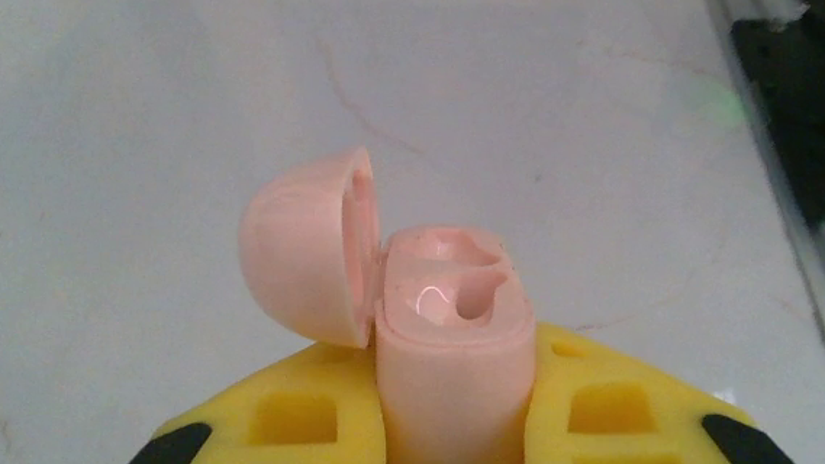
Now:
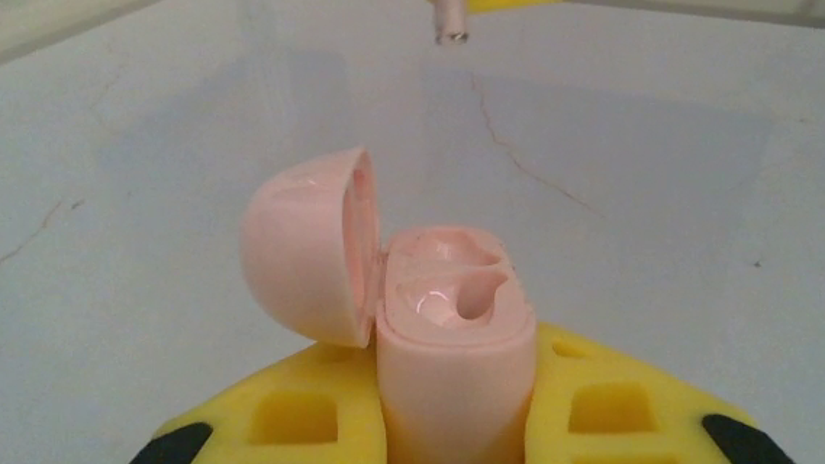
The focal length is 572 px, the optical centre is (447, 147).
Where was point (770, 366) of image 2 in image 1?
[538, 247]
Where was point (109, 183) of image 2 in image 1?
[18, 206]
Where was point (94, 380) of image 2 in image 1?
[81, 367]
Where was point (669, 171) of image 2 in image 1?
[478, 107]
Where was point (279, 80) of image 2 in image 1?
[141, 69]
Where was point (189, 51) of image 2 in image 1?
[38, 48]
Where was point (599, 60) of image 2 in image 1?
[423, 2]
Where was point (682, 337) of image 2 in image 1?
hidden
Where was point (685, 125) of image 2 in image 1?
[491, 61]
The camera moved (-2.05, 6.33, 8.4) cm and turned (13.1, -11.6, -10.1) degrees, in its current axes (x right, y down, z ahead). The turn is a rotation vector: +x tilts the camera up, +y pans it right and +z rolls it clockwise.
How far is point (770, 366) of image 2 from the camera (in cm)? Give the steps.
In image 1: (538, 247)
Lens distortion: small
Without the rotation = (538, 247) rotated by (-13.1, 11.6, 10.1) degrees = (640, 427)
Disparity in x = 640 - 770 = -130 px
Pixels from centre = 640 - 447 = 193 px
Depth = (focal length · move right - pixels from centre · move ahead) / disparity = (572 · (-2.05) - 193 · 8.4) / (-130) = (-1172.6 - 1621.2) / (-130) = -2793.8 / (-130) = 21.5 cm
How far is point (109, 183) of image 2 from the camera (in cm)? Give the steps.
In image 1: (18, 206)
Lens distortion: small
Without the rotation = (18, 206) rotated by (-13.1, 11.6, 10.1) degrees = (152, 266)
Disparity in y = 266 - 183 = 83 px
Pixels from centre = 266 - 147 = 119 px
Depth = (focal length · move down - pixels from centre · move ahead) / disparity = (572 · 6.33 - 119 · 8.4) / 83 = (3620.76 - 999.6) / 83 = 2621.16 / 83 = 31.6 cm
